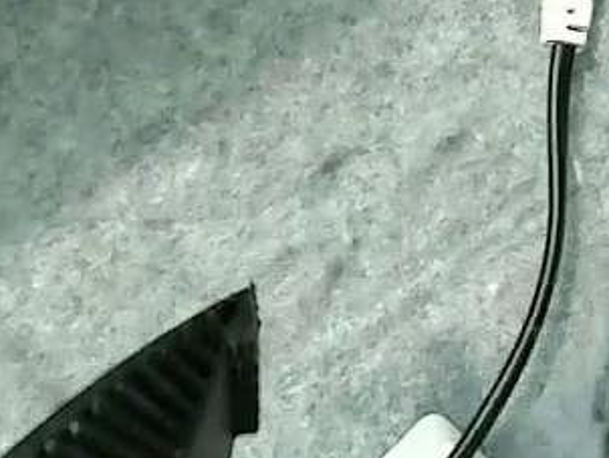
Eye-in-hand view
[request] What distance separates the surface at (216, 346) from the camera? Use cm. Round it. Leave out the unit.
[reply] 12
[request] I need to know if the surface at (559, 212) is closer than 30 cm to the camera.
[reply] Yes.
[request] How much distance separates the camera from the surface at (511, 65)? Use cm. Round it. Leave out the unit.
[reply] 19
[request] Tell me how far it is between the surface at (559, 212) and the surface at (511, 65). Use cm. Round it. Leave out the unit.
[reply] 3
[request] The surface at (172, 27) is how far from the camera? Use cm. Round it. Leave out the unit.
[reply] 19
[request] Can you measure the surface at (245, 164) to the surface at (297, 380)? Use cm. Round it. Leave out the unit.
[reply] 5
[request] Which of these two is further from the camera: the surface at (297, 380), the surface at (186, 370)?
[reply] surface at (297, 380)
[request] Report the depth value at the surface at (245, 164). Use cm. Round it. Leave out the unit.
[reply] 19
